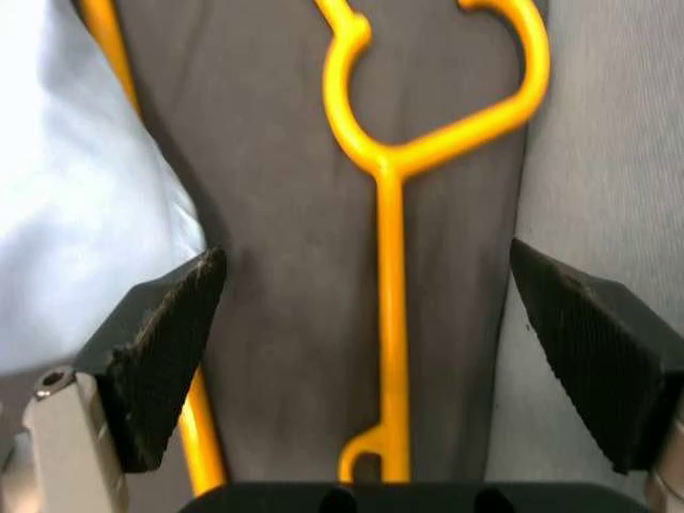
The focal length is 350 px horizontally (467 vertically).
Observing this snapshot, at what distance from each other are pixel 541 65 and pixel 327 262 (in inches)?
4.68

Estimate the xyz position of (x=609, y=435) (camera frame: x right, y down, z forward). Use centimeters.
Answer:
(6.6, 3.2, 8.3)

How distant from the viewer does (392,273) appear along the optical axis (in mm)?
155

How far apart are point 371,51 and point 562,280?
112mm

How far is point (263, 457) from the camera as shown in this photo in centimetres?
16.0

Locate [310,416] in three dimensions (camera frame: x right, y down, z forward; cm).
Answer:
(-1.4, 5.6, 16.3)

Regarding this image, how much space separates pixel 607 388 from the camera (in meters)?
0.084

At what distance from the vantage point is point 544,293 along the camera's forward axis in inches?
4.23

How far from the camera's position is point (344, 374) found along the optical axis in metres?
0.164

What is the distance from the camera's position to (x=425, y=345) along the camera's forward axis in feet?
0.550

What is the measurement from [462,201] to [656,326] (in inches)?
3.75

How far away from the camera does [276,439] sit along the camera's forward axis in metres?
0.161

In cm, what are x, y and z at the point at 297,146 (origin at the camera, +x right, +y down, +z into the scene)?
(-1.9, -3.9, 16.2)

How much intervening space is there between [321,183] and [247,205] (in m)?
0.035

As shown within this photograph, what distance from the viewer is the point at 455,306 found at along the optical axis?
167 millimetres

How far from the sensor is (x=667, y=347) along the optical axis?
0.241 ft

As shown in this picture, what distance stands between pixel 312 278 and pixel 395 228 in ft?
0.138

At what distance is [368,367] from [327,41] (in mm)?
116
